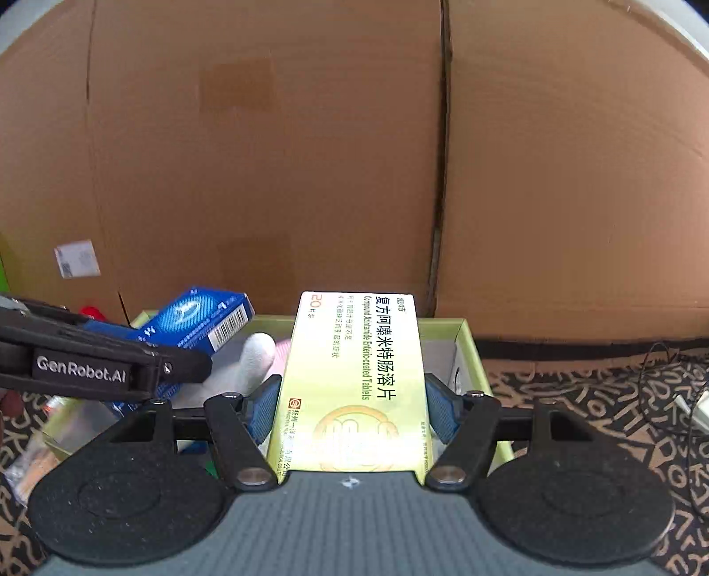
From the look of it, the spot at (303, 54) is 204 mm from the camera.
The z-distance from the camera to the spot at (403, 307) is 165 mm.
In this image, the depth of the spot at (313, 406) is roughly 119 mm.
From where the picture was taken, the spot at (196, 331) is about 170 mm away.
